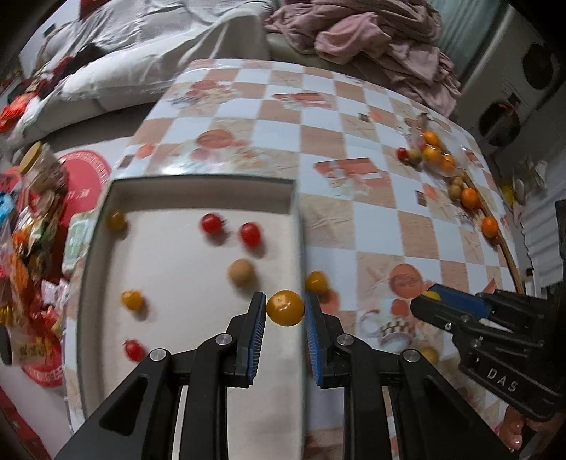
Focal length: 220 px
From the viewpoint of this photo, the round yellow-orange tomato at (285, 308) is 116 mm away.
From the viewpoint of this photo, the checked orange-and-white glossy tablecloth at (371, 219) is 245 mm away.
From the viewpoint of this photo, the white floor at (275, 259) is 209 mm away.
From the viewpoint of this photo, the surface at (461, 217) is 278 mm away.
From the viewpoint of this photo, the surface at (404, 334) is 198 mm away.
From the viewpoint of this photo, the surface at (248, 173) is 245 mm away.
